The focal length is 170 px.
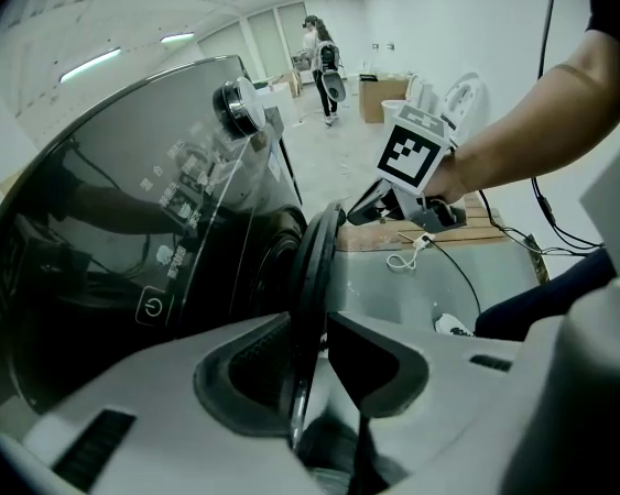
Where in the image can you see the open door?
(319,255)

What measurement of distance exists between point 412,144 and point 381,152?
1.30 inches

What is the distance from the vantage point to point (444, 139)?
115 millimetres

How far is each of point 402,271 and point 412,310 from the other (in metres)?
0.199

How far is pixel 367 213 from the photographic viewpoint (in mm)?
240

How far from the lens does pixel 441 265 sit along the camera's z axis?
75.1 cm

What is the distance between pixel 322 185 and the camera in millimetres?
1539

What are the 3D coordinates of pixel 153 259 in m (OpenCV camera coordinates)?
(-0.076, 0.007, 0.063)

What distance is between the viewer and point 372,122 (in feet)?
6.629

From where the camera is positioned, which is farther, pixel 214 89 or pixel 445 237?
pixel 445 237

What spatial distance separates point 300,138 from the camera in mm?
2068

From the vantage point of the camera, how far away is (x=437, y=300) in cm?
67.4

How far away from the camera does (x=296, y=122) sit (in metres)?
2.356

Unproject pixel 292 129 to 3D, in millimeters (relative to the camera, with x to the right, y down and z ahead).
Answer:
(-275, -1882, 2257)

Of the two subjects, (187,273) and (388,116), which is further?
(388,116)

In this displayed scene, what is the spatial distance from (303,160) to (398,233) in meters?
1.437

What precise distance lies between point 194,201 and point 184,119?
0.189 ft

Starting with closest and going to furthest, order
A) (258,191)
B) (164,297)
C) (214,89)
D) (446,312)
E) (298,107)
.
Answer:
1. (164,297)
2. (214,89)
3. (258,191)
4. (446,312)
5. (298,107)
